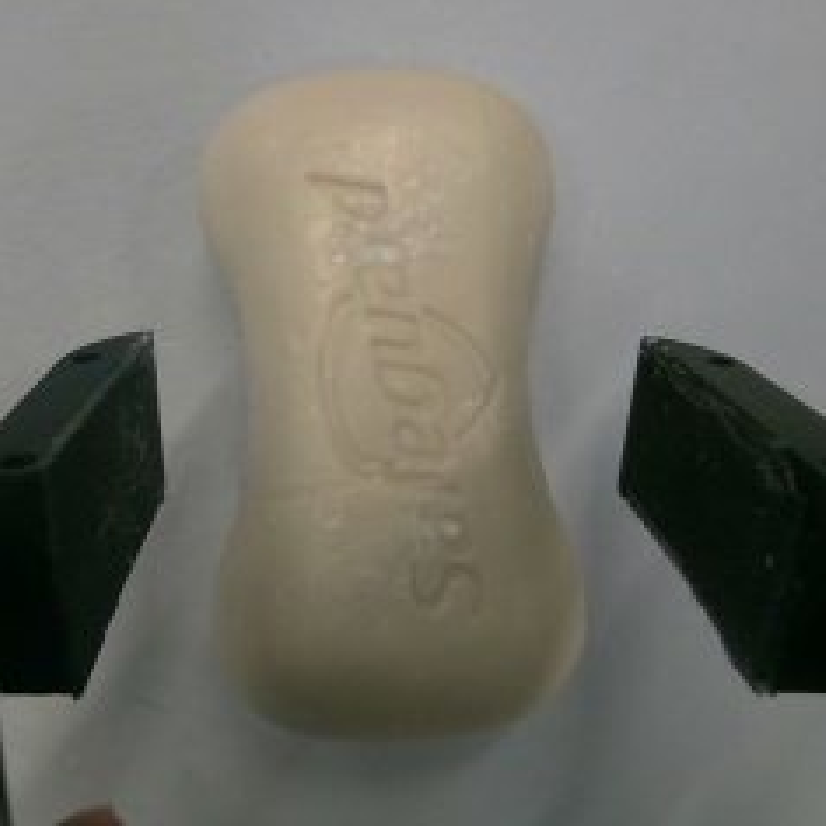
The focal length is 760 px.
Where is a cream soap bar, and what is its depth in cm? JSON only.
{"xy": [400, 589], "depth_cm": 9.5}
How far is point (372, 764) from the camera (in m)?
0.122
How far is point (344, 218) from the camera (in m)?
0.099
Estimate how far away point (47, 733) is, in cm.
12.1
